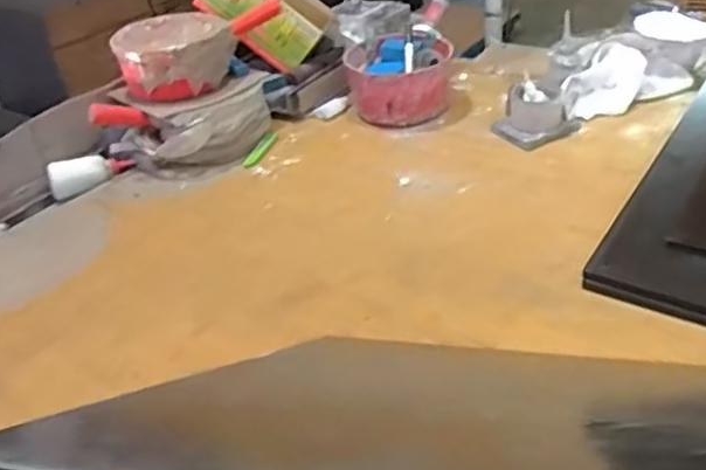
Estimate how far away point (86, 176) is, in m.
1.250
